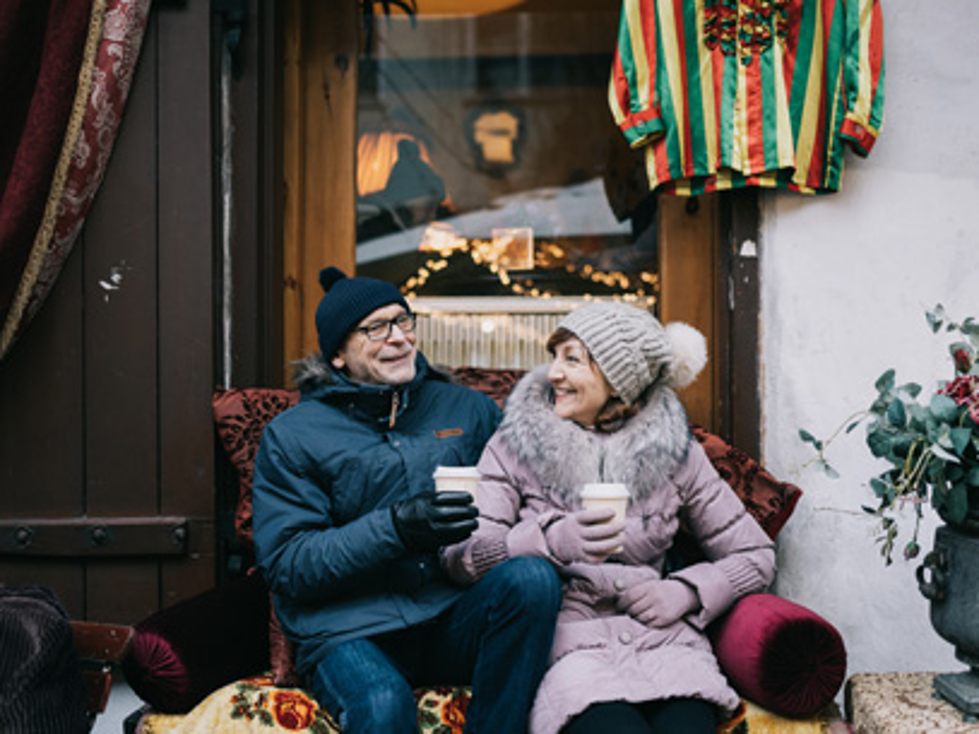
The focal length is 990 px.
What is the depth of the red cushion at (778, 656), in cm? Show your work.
Endpoints: (713, 652), (846, 652)
True size ≈ 29.2 cm
Apparent size = 846 - 713 = 133 px
Depth = focal length · true size / apparent size = 990 · 29.2 / 133 = 217.4 cm
